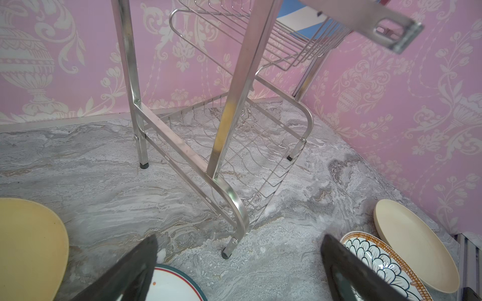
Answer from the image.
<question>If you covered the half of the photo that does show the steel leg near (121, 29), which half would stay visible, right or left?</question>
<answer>Right</answer>
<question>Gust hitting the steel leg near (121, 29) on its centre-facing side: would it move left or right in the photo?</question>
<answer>Left</answer>
